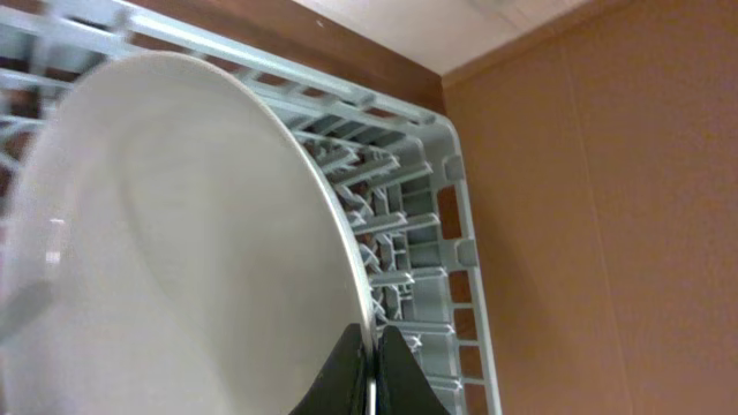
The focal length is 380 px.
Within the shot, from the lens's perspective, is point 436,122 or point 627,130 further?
point 627,130

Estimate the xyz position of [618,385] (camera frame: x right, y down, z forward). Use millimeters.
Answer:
(280, 198, 409)

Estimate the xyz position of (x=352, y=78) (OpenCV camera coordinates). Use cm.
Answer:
(-1.7, -16.2, 47.6)

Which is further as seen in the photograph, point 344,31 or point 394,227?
point 344,31

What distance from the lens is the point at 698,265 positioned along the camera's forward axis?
37.4cm

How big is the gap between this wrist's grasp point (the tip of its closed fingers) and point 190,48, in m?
0.215

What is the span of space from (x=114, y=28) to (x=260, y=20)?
20.9cm

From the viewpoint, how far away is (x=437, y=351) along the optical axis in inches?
15.87

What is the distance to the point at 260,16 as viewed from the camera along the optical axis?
391 millimetres

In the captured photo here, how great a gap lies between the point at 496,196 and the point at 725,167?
0.787 feet

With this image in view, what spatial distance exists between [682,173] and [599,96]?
128 mm

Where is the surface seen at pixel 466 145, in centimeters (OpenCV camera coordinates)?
(15.6, -9.4, 58.0)

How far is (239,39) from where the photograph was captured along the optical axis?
37.3 centimetres

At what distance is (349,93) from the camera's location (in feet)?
1.022

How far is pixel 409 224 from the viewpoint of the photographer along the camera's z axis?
37.6cm

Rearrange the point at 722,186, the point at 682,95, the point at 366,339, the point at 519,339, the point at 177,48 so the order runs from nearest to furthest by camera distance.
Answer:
the point at 366,339
the point at 177,48
the point at 722,186
the point at 682,95
the point at 519,339

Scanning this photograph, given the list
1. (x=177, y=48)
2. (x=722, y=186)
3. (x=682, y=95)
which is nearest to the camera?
(x=177, y=48)

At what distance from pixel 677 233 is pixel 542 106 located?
21.8cm

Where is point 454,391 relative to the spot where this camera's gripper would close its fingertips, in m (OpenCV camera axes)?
(0.095, 0.161, 0.299)

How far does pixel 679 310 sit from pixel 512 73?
13.98 inches

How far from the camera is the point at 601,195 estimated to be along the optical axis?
441mm

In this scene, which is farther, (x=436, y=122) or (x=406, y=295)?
(x=406, y=295)

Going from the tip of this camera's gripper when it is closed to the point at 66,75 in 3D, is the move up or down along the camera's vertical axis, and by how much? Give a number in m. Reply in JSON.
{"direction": "up", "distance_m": 0.114}

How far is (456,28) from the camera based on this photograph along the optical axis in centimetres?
51.3

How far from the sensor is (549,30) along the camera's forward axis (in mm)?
502

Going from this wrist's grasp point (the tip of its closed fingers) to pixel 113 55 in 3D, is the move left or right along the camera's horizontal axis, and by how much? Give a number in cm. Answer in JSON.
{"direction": "left", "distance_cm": 14.9}

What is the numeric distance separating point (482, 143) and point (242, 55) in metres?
0.407
